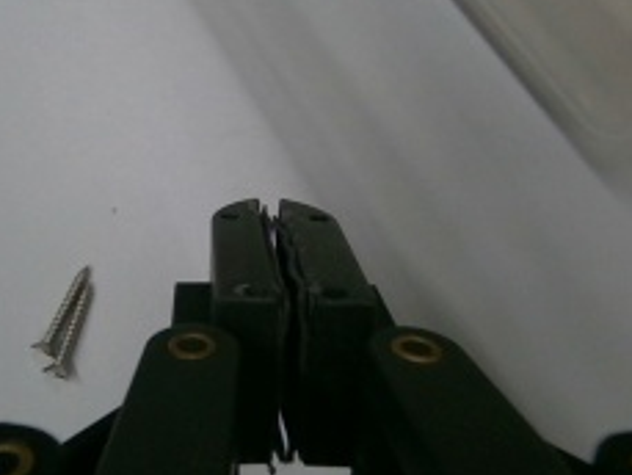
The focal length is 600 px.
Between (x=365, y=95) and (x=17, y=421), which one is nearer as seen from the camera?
(x=17, y=421)

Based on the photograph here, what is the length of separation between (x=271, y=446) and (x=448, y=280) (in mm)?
88

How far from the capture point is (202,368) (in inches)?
2.61

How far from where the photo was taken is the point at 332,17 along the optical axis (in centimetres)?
17.4

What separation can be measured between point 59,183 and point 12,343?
0.147ft

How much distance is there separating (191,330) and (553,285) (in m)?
0.11

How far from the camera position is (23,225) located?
15.4cm

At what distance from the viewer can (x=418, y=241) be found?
0.523ft

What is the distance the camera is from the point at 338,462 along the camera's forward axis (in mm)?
80

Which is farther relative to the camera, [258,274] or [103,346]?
[103,346]

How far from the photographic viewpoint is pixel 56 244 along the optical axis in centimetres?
15.4

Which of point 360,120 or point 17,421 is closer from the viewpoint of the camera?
point 17,421

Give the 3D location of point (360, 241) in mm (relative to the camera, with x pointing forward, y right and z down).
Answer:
(159, 11, 1)

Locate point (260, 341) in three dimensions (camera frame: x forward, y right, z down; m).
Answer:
(0.077, -0.007, 0.013)

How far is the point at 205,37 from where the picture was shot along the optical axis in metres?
0.17

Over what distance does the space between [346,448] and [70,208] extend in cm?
11.0

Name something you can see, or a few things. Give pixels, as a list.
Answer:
- clear drawer [591, 12]

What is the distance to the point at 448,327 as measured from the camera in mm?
155
